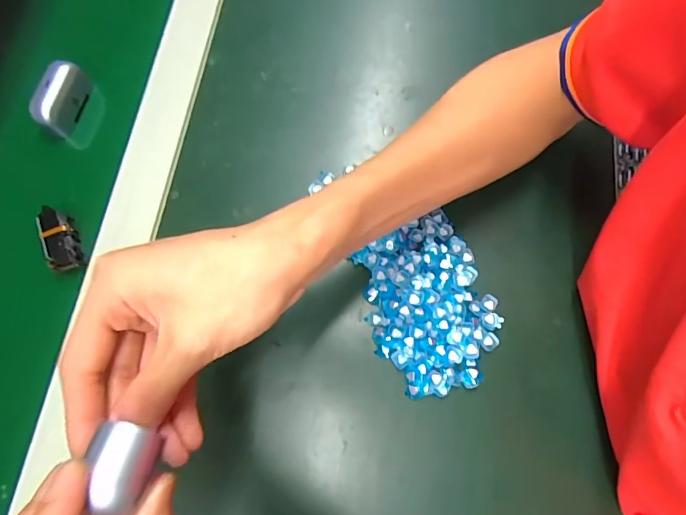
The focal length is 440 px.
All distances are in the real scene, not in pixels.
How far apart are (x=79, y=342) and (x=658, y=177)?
0.938 ft

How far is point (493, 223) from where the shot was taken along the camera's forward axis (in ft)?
1.094

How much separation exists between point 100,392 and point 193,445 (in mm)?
48

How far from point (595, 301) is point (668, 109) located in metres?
0.125

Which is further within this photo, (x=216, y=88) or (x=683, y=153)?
(x=216, y=88)

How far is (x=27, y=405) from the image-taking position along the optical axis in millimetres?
580

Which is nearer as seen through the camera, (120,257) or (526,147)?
(120,257)

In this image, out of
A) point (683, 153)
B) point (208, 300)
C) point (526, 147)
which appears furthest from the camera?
point (526, 147)

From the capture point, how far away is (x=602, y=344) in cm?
28.5

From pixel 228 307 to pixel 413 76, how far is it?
0.278m

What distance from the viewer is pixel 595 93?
0.828ft

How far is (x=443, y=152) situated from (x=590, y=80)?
3.63 inches

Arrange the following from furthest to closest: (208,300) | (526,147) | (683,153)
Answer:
(526,147) > (683,153) > (208,300)

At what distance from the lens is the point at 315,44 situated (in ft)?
1.284

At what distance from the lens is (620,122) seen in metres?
0.251

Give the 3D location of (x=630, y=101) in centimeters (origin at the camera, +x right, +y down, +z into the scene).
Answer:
(15.5, -8.4, 23.9)

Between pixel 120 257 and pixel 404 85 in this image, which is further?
pixel 404 85

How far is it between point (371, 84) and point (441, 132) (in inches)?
5.62

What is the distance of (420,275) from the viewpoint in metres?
0.319

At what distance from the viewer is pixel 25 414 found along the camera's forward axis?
0.574m

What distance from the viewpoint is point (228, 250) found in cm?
19.6

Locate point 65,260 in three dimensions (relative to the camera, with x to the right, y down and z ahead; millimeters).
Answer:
(-205, 3, 327)

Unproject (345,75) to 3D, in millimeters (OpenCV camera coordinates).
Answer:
(2, -154, 376)
